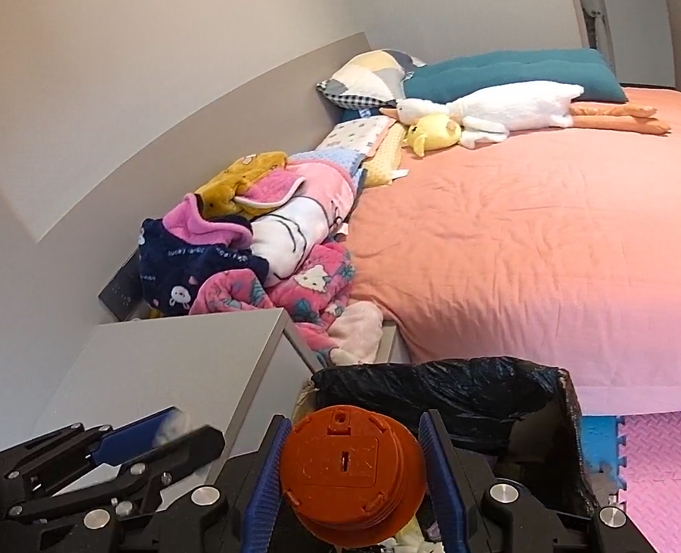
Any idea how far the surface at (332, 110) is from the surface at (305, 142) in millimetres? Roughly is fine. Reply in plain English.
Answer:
It's about 377 mm.
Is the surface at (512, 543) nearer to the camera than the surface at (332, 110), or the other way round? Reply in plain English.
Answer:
That would be the surface at (512, 543).
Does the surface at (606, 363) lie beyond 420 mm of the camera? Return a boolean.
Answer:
True
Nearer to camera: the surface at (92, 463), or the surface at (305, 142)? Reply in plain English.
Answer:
The surface at (92, 463) is closer.
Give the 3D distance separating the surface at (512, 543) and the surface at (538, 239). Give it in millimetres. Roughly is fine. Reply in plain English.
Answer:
~856 mm
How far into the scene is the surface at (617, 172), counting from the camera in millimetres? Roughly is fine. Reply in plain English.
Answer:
854 mm, roughly.
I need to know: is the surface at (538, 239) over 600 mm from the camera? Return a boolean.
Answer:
True
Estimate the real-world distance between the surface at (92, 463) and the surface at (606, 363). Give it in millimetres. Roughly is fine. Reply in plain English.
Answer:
Approximately 857 mm.
